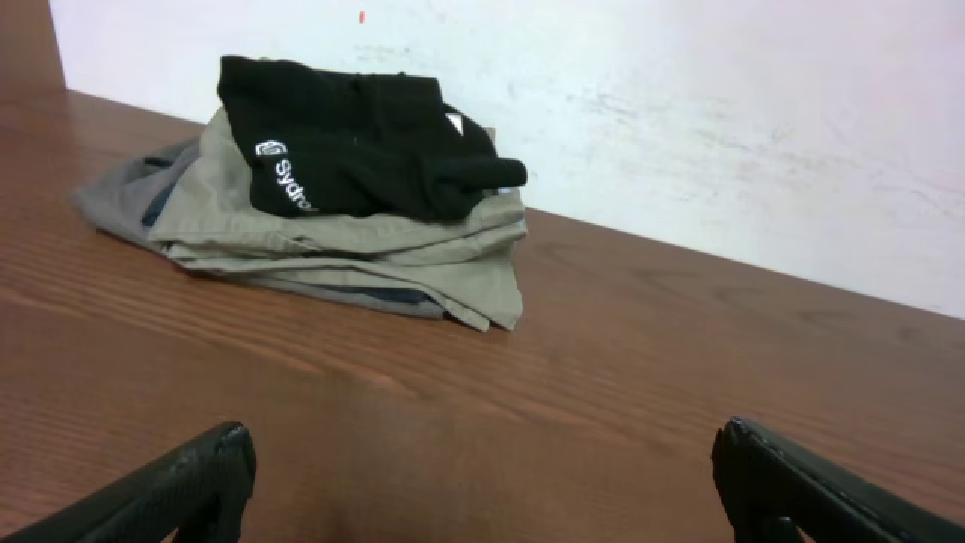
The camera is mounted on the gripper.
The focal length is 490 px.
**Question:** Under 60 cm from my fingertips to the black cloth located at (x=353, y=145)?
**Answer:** yes

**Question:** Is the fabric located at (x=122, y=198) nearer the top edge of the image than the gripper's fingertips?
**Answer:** Yes.

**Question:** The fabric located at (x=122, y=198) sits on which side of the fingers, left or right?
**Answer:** From what I can see, left.

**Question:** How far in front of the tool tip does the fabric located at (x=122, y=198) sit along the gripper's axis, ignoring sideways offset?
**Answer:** Close to 0.289 m.

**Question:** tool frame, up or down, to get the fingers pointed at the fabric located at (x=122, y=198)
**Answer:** It's down in the gripper's frame.

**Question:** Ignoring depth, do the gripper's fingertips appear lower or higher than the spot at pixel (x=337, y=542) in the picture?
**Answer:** In the picture, the gripper's fingertips appear higher than the spot at pixel (x=337, y=542).

